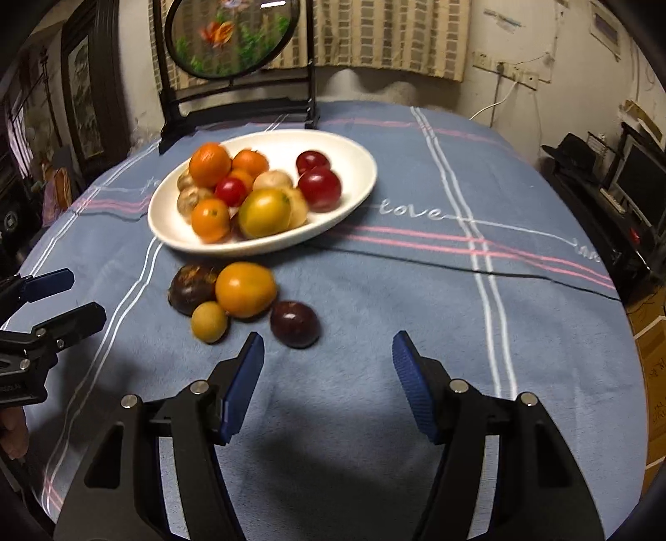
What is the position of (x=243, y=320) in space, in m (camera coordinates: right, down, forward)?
(-0.061, 0.034, 0.171)

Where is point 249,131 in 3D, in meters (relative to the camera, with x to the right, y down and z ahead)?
(-0.161, -0.284, 0.444)

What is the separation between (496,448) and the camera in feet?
0.331

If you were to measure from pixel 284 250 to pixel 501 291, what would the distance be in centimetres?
18.3

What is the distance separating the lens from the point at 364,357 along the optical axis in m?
0.151

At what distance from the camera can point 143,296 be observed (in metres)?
0.185

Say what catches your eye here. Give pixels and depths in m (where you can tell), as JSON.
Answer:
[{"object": "round fish-picture screen", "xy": [233, 37]}, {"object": "dark brown fruit", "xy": [192, 286], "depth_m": 0.163}, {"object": "white plate", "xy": [349, 166], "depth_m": 0.278}, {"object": "small yellow fruit", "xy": [209, 321], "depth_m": 0.149}, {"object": "dark plum", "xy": [294, 318], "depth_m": 0.147}]

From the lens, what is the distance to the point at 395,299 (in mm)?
177

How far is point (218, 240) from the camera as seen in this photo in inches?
8.49

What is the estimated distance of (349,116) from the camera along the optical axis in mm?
464

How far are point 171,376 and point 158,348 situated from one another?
2.8 cm

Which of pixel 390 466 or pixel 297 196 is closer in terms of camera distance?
pixel 390 466

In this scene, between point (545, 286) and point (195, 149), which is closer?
point (545, 286)

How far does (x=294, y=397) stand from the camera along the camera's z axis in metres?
0.135

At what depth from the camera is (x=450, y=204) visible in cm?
24.9

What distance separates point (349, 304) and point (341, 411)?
73mm

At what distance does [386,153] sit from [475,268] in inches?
8.84
